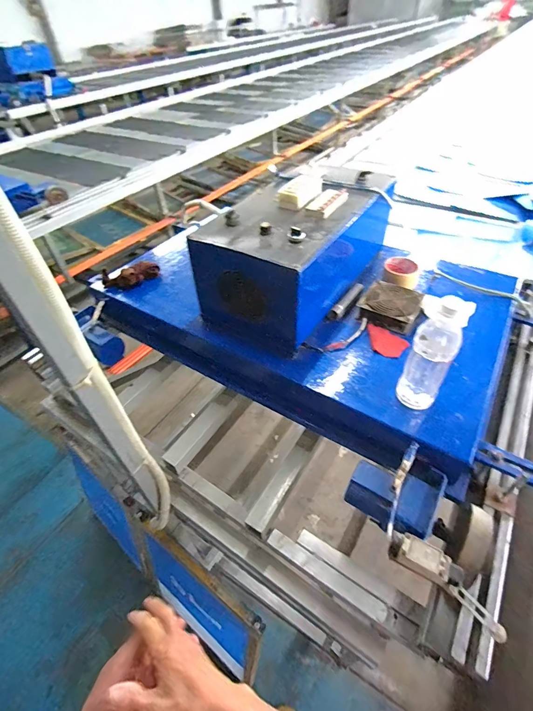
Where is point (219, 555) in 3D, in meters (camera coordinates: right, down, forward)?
(-0.150, 0.634, 1.116)

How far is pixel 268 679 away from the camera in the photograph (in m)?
1.014

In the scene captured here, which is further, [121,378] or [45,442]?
[45,442]

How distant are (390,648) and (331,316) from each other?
0.954 m

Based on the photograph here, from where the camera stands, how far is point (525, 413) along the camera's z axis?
28.19 inches

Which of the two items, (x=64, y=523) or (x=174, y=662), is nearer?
(x=174, y=662)

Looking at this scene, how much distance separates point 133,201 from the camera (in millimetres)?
2498

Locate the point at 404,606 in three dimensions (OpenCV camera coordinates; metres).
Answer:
(0.219, 0.400, 0.559)

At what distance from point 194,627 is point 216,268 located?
939mm

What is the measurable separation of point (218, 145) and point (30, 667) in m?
2.491

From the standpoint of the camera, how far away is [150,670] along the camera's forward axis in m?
0.435

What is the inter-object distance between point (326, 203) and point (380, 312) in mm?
245

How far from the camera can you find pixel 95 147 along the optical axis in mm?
2159

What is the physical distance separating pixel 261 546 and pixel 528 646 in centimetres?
99.9

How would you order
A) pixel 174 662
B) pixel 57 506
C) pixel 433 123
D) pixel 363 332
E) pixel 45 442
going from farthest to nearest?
pixel 433 123, pixel 45 442, pixel 57 506, pixel 363 332, pixel 174 662

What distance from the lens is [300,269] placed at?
1.847 feet

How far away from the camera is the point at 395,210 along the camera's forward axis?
1.323 metres

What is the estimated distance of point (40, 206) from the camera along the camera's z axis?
4.837 ft

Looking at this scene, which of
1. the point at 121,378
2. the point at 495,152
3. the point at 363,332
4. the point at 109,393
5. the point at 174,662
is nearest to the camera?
the point at 174,662

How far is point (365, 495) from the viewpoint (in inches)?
21.60

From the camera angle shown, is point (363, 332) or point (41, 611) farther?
point (41, 611)

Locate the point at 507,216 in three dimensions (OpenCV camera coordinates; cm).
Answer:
(93.5, -53.8, 136.2)

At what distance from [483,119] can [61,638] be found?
3.116m
